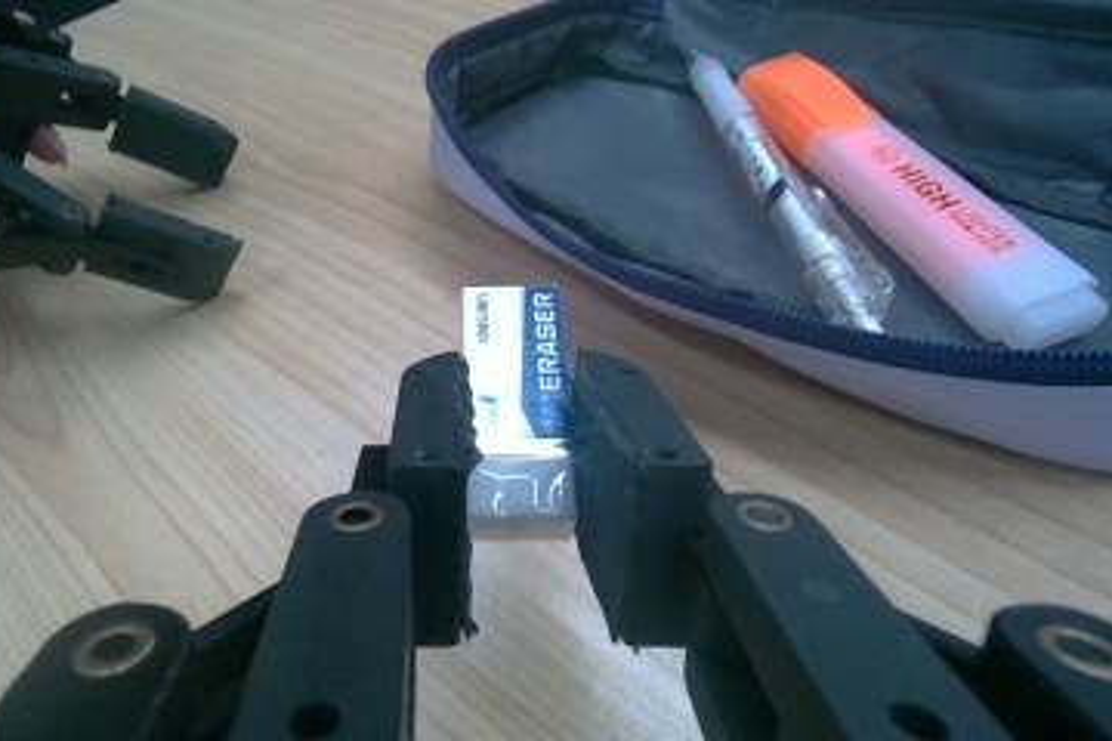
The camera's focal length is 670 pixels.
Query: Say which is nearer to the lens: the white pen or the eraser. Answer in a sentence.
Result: Looking at the white pen and the eraser, the camera sits closer to the eraser.
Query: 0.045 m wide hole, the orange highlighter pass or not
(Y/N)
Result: Y
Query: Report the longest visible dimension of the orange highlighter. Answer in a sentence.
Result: At its longest, the orange highlighter measures roughly 0.120 m.
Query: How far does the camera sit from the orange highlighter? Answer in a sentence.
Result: The orange highlighter sits 0.173 m from the camera.
